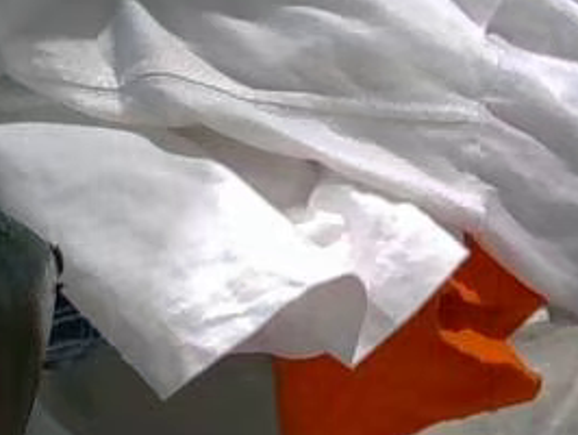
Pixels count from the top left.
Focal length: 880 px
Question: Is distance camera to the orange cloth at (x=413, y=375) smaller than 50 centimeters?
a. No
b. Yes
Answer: b. Yes

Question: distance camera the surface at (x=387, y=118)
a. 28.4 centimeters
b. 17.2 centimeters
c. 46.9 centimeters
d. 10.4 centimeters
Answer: a. 28.4 centimeters

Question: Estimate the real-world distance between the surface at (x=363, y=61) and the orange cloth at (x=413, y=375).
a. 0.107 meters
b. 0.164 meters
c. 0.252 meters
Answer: a. 0.107 meters

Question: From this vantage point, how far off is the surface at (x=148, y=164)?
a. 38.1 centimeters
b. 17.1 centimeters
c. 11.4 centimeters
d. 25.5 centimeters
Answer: d. 25.5 centimeters

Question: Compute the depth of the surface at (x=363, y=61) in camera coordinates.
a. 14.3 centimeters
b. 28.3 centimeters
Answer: b. 28.3 centimeters

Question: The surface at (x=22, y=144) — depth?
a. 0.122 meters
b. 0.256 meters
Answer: b. 0.256 meters

